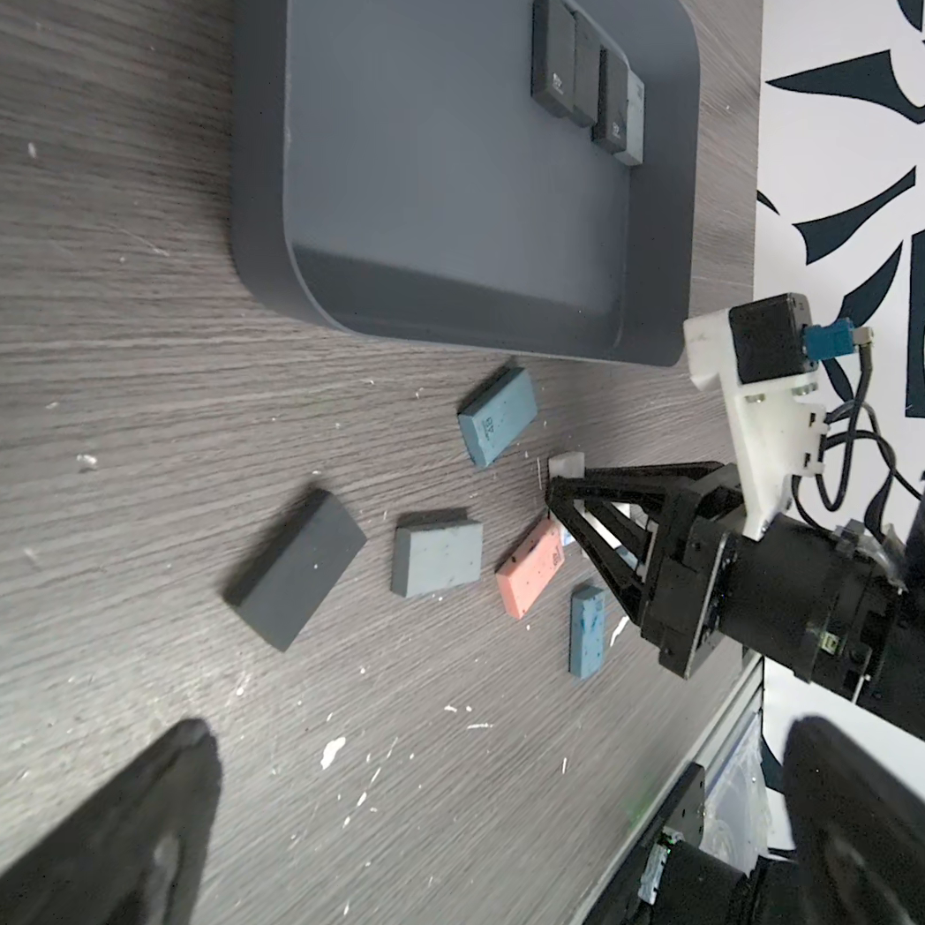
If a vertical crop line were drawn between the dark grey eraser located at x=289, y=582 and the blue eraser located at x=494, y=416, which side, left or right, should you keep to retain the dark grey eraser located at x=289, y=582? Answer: left
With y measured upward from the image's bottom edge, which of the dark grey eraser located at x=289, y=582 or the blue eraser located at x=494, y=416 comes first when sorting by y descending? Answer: the blue eraser
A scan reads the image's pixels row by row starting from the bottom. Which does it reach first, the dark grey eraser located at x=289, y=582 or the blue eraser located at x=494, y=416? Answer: the dark grey eraser
